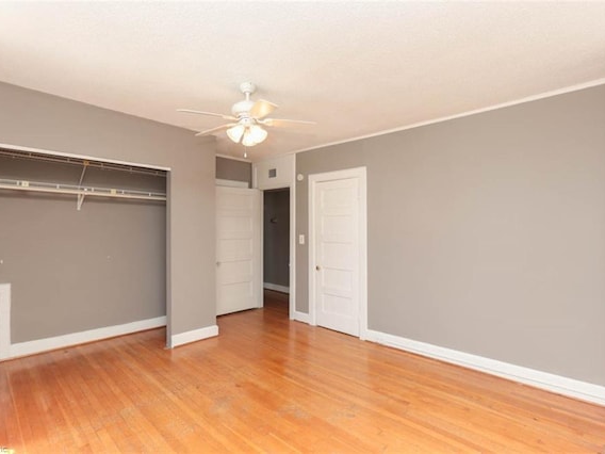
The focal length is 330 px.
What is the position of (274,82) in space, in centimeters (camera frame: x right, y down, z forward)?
(-24, -124, 283)

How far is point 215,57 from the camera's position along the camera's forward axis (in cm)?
243

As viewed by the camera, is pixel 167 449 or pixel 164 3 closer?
pixel 164 3

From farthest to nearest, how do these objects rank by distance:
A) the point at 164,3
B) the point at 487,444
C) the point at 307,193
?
the point at 307,193, the point at 487,444, the point at 164,3

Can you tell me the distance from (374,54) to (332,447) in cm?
276

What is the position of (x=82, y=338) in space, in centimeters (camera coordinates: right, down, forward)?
(-273, 139, 415)

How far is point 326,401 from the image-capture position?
281cm

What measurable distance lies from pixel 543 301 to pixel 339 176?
280 centimetres

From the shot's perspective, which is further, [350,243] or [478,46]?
[350,243]

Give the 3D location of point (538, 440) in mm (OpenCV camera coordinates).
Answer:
(1660, 1500, 2255)

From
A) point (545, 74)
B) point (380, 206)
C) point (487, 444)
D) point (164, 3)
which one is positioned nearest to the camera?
point (164, 3)

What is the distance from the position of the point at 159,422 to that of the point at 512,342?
10.6ft

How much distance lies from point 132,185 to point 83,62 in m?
2.25

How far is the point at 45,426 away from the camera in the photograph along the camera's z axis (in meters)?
2.47

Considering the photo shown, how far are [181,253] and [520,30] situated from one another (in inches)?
155

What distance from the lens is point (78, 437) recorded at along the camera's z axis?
7.69ft

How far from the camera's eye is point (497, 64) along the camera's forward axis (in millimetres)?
2483

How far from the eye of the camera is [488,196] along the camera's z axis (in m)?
3.34

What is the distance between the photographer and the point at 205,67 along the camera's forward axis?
8.49 ft

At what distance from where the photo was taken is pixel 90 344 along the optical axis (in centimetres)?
414

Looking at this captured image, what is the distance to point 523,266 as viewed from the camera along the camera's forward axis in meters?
3.11

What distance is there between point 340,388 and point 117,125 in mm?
3602

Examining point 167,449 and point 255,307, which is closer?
point 167,449
